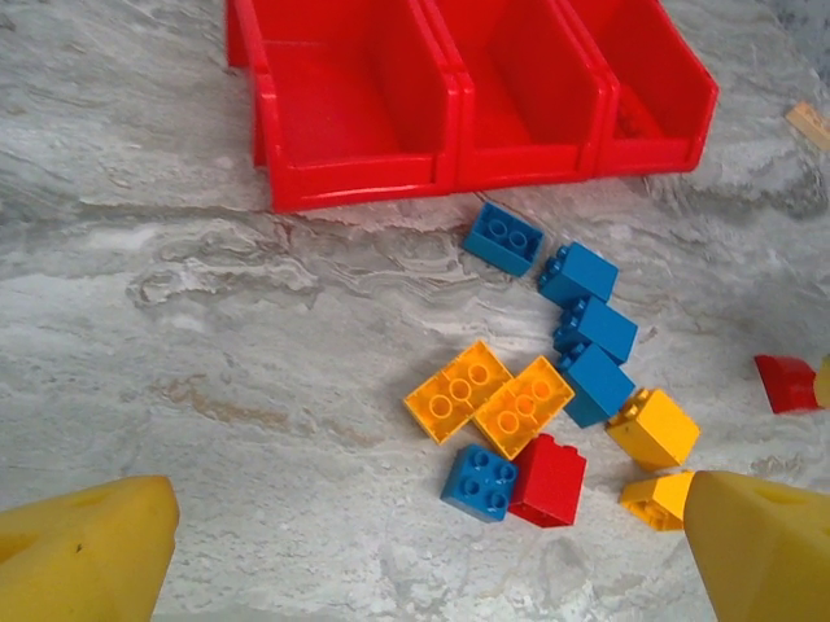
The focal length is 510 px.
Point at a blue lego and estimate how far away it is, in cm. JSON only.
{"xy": [577, 272], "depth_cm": 34.2}
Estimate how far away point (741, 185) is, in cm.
49.9
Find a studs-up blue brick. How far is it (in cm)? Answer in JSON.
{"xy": [480, 485], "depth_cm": 26.9}
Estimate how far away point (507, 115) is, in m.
0.431
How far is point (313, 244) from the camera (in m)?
0.326
